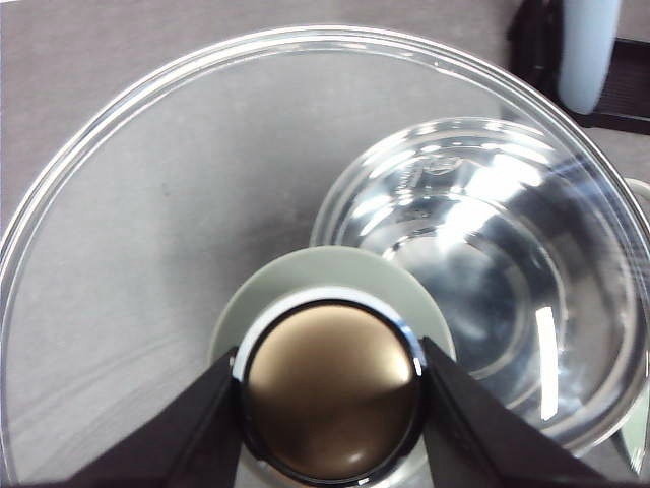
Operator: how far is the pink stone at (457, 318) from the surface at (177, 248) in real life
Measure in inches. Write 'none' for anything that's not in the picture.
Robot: none
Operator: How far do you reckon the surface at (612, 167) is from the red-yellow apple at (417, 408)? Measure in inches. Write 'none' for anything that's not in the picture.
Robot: none
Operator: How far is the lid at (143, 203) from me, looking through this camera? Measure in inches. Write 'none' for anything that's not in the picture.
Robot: 18.6 inches.
